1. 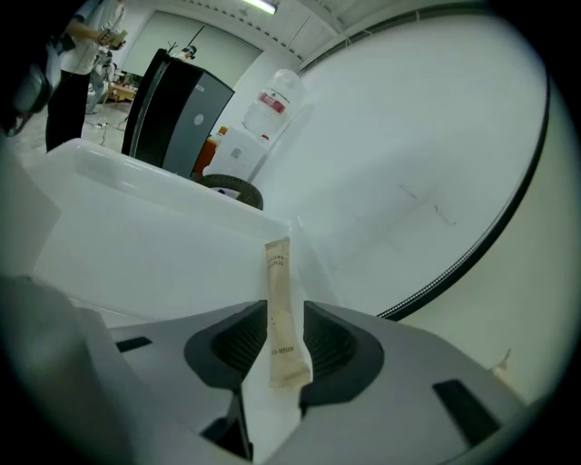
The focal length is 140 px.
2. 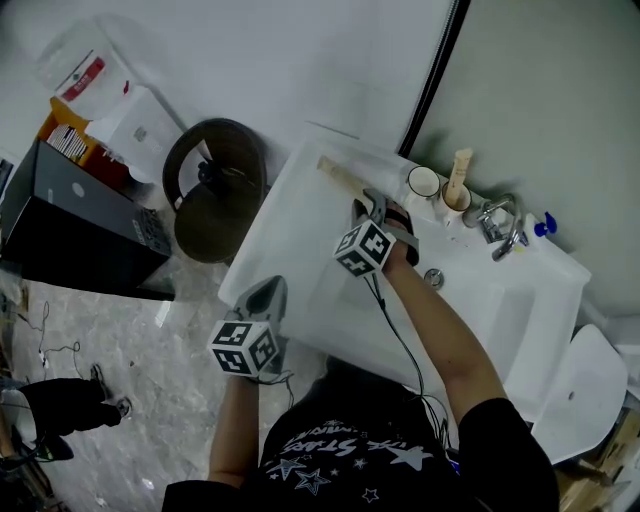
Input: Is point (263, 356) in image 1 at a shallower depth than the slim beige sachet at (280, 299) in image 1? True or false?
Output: true
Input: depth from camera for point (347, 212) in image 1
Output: 266 millimeters
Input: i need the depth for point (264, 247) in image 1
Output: 247 millimeters
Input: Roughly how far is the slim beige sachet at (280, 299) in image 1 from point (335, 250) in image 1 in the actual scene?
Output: 143 millimeters
